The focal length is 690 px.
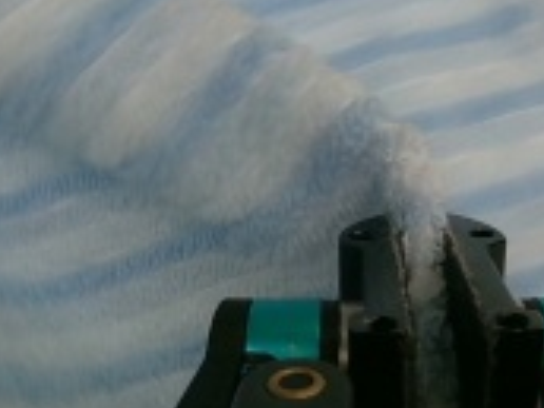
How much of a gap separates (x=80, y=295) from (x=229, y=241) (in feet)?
0.074

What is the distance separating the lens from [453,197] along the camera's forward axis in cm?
12.8

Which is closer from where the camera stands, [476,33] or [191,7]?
[191,7]

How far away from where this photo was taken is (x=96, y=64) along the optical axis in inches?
4.31

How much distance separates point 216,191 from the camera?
0.106 m

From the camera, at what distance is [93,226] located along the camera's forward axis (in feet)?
0.345

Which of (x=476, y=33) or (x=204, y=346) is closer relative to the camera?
(x=204, y=346)

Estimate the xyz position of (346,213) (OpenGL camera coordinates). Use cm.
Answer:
(1.1, -0.2, -10.2)

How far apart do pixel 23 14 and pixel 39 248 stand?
36 mm

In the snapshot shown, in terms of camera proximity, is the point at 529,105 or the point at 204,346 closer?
the point at 204,346

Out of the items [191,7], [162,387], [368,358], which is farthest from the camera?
[191,7]

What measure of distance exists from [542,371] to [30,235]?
7.4 cm

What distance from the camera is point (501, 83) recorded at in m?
0.137

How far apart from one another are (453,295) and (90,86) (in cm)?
6.3

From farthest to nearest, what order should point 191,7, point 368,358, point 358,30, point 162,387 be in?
1. point 358,30
2. point 191,7
3. point 162,387
4. point 368,358

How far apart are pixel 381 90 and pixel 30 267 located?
0.073 m

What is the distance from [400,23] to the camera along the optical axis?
0.142 metres

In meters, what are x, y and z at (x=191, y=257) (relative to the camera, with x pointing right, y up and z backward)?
(-0.012, -0.008, -0.103)

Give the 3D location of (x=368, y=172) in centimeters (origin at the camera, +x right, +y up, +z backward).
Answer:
(1.4, 0.5, -10.1)

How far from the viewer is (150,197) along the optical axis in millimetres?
107

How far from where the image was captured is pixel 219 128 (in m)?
0.108

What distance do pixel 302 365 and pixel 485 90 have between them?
0.088m

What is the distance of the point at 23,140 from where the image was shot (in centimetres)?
11.2
